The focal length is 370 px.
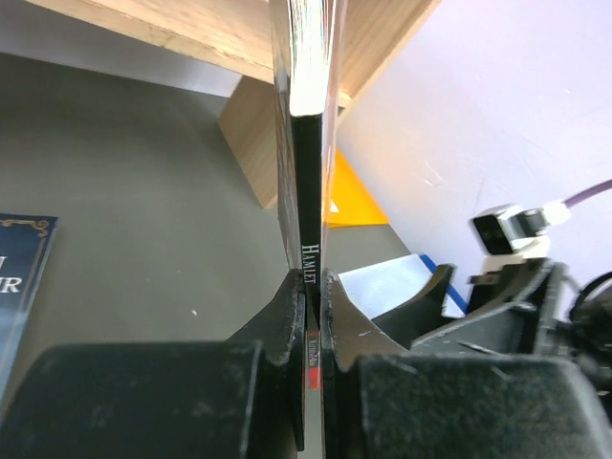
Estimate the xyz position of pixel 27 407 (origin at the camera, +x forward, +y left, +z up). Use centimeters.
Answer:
(3.1, 2.4, -1.5)

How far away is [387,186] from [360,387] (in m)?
0.832

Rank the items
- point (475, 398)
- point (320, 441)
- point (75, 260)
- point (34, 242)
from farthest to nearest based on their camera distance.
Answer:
point (320, 441) → point (75, 260) → point (34, 242) → point (475, 398)

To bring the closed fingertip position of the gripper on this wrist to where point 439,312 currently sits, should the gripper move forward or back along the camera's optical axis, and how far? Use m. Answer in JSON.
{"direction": "forward", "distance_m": 0.208}

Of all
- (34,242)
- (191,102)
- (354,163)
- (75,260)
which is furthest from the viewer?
(354,163)

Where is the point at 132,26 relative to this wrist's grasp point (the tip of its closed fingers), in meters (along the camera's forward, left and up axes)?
(0.121, 0.131, 0.168)

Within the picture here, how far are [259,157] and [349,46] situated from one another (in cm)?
20.7

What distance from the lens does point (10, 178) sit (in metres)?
0.366

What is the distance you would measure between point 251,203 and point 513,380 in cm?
55.2

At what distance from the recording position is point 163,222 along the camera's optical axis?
44.7cm

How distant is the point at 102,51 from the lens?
1.744 feet

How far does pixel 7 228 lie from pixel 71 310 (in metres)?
0.087

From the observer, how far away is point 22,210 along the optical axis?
1.157 feet

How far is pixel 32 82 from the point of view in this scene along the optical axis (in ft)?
1.505

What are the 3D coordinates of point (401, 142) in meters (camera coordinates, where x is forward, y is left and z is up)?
(0.808, -0.196, 0.189)

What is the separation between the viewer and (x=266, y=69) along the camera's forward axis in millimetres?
363

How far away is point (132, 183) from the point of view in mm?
456

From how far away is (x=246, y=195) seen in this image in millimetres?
574

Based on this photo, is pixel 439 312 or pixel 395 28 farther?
pixel 395 28

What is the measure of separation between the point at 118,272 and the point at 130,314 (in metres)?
0.048

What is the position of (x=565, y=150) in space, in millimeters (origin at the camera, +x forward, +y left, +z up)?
(638, -440, 137)

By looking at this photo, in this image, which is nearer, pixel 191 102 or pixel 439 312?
pixel 439 312

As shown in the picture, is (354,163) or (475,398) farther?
(354,163)

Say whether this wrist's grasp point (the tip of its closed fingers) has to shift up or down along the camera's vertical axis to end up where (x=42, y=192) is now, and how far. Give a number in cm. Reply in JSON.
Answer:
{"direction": "up", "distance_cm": 5.7}

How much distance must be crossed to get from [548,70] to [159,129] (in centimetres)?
65.1

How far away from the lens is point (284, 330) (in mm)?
86

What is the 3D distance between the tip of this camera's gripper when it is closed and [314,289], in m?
0.036
